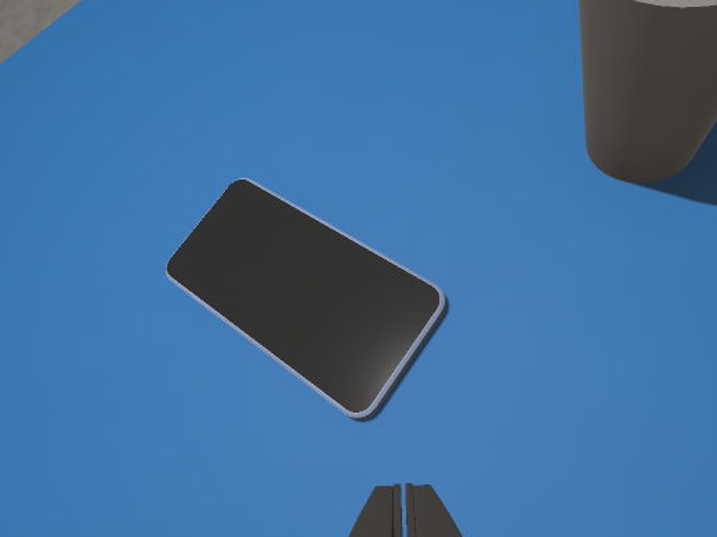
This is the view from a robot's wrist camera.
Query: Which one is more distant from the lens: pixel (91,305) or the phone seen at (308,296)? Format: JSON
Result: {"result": "pixel (91,305)"}
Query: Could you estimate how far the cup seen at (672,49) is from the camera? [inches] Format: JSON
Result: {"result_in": 6.6}
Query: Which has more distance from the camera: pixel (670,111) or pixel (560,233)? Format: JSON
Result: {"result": "pixel (560,233)"}
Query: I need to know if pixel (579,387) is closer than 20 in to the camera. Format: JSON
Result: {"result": true}
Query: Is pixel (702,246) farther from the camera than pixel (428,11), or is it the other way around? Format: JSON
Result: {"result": "pixel (428,11)"}
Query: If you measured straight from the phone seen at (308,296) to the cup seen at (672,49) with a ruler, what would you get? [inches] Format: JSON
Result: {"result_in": 7.3}
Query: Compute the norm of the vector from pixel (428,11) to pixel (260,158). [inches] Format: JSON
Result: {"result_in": 5.6}
